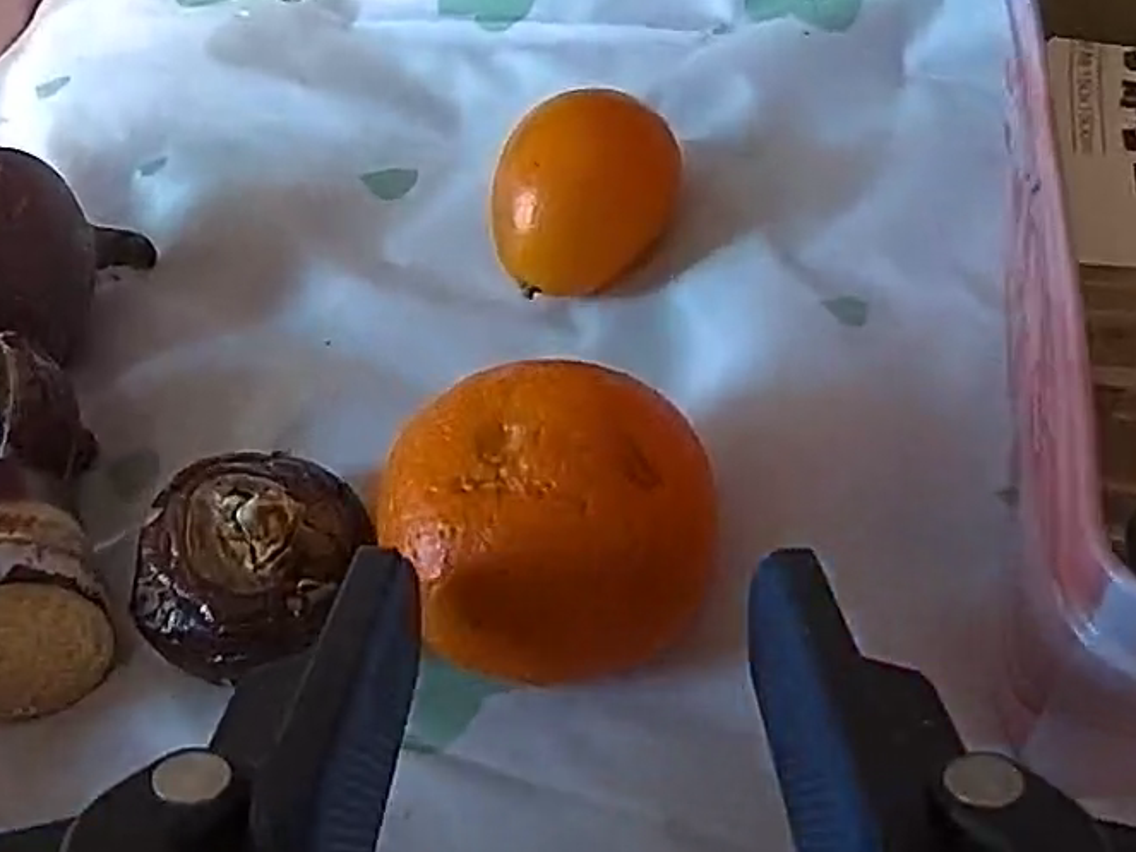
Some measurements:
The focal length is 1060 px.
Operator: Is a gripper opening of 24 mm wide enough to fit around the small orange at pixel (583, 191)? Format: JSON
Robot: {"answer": false}
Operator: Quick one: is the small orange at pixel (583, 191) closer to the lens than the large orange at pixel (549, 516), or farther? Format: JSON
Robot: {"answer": "farther"}
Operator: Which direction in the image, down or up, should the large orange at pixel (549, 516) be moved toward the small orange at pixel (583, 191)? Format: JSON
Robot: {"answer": "up"}
